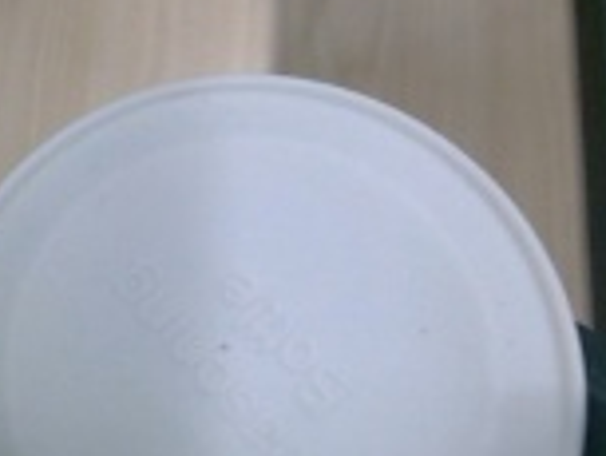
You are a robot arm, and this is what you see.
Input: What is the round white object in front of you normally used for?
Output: Covering a container
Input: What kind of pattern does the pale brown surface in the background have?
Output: Wood grain
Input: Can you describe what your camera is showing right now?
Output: A round white lid with faint raised lettering fills most of the view, with a pale wood-grain surface behind it and dark areas at the right edge.
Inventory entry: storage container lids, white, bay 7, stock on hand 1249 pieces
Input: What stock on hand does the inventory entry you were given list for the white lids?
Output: 1249 pieces
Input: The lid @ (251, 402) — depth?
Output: About 8.3 cm from the camera.
